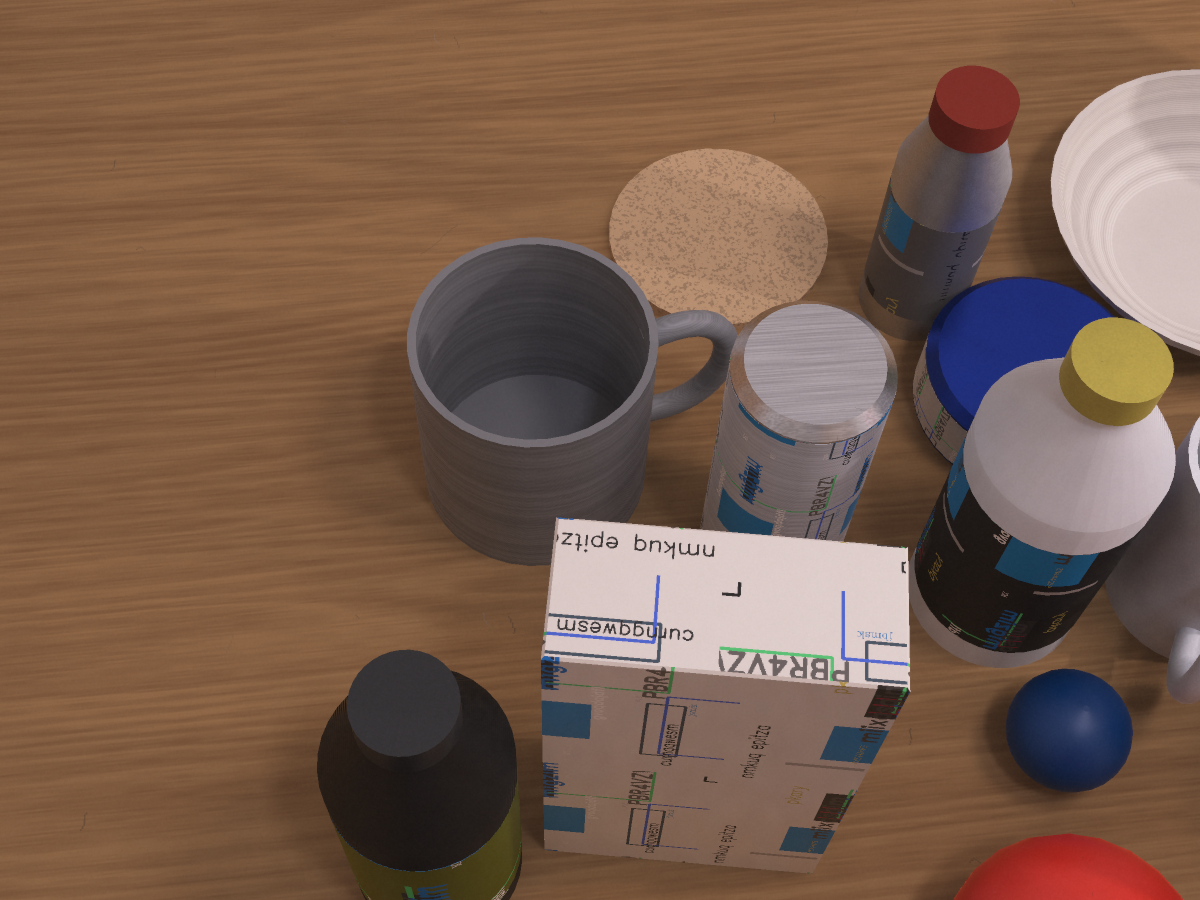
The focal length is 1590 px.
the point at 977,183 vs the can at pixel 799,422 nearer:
The can at pixel 799,422.
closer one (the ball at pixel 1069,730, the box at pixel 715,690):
The box.
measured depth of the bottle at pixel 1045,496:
49.1 cm.
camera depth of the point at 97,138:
70.6 cm.
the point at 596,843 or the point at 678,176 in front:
The point at 596,843.
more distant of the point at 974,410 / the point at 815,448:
The point at 974,410.
